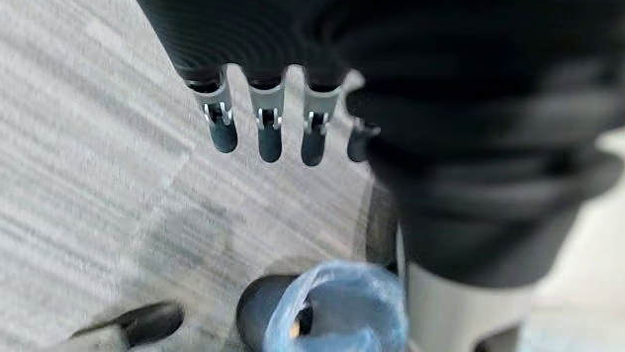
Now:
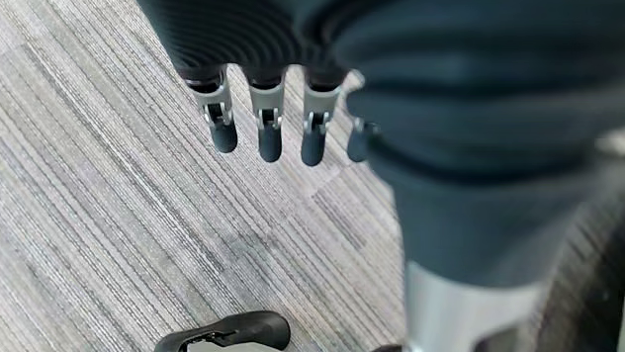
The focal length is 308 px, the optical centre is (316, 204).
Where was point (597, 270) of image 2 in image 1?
hidden
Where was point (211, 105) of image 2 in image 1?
on the gripper
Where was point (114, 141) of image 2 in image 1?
out of view
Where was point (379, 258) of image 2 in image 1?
[225, 227]
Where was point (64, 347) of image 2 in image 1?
out of view
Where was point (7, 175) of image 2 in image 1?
out of view
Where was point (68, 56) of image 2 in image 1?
out of view
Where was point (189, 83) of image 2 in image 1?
on the gripper
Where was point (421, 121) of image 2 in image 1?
on the gripper
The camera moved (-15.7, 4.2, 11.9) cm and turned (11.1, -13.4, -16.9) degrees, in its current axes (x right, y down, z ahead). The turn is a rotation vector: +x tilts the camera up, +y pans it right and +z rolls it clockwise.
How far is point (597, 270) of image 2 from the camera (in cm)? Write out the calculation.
Match in image 1: hidden, so can't triangulate
Estimated depth ≈ 57.7 cm
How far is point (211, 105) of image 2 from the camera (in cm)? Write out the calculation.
Match in image 1: it moves with the camera, so can't triangulate
Estimated depth ≈ 15.2 cm
